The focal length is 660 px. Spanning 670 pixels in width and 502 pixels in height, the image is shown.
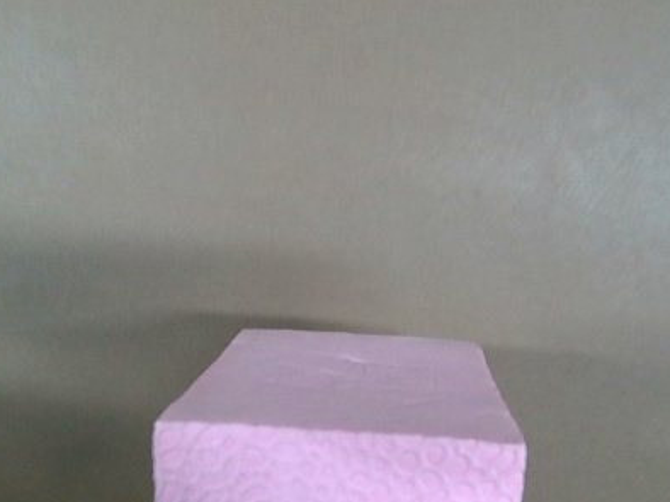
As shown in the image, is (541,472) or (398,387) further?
(541,472)

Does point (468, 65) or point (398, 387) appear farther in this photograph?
point (468, 65)

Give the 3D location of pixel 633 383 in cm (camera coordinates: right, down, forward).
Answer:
(11.0, 4.9, 23.4)

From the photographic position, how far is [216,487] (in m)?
0.107

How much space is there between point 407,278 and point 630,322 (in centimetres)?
8.4

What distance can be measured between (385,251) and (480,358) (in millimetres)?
91

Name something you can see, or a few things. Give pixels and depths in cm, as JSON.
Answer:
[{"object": "pink block", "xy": [340, 472], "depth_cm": 10.5}]

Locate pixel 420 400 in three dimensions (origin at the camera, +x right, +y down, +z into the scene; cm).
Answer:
(1.6, 2.7, 11.8)

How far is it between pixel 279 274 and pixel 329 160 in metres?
0.044

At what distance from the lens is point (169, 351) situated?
243 millimetres

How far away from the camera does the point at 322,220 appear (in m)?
0.238

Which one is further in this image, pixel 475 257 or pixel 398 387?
pixel 475 257

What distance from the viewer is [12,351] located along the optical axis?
0.246 meters

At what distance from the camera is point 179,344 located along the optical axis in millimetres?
242

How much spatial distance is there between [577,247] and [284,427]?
16.3 centimetres

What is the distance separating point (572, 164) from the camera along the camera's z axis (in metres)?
0.232

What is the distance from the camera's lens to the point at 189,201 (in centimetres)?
24.0

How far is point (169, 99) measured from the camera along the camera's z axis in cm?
23.9
